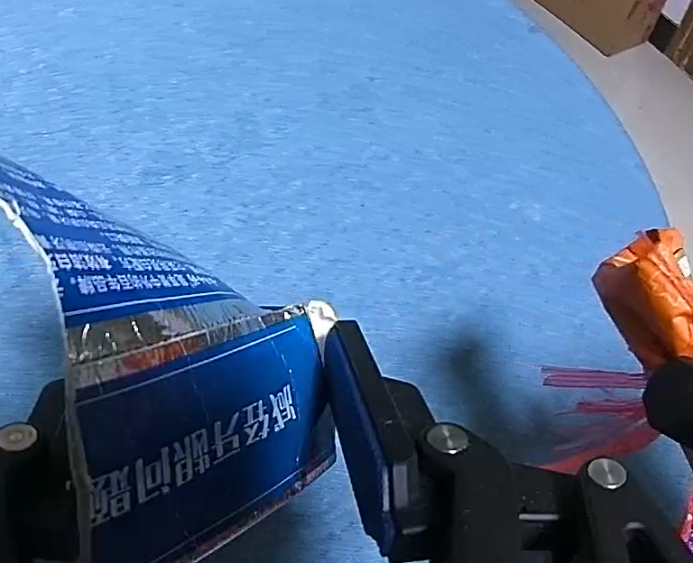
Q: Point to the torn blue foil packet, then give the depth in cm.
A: (x=172, y=386), 8.2 cm
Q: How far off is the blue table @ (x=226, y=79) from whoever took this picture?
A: 29.0 cm
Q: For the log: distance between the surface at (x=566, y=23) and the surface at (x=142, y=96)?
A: 196.8 cm
